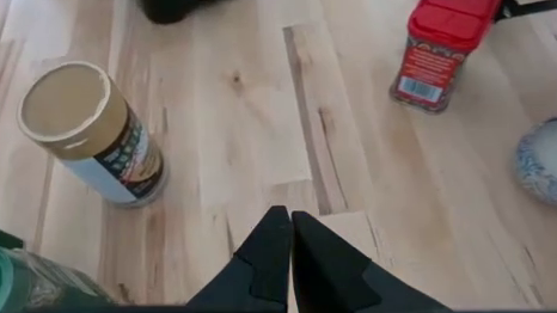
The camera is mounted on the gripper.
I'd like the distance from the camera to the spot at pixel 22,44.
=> about 40.3 cm
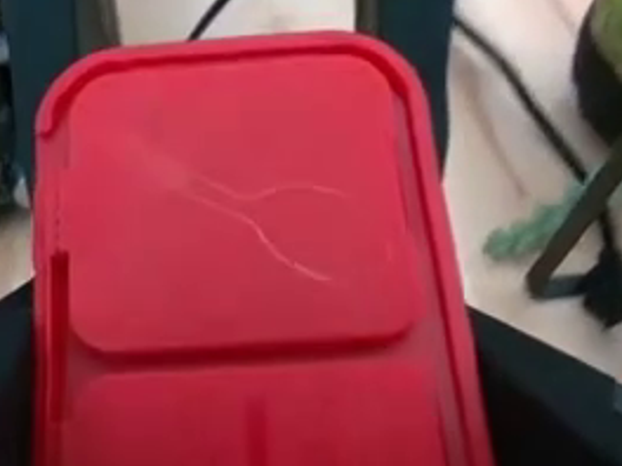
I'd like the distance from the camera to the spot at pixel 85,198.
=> about 8.5 cm
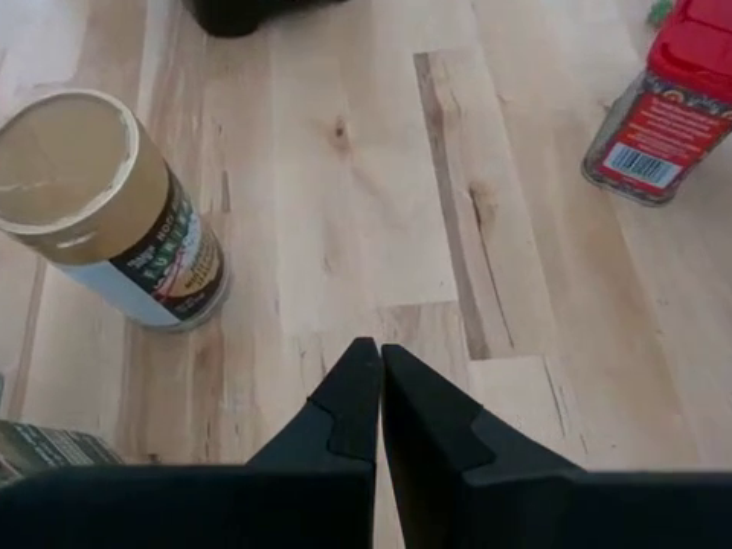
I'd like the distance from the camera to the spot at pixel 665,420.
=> about 22.4 cm
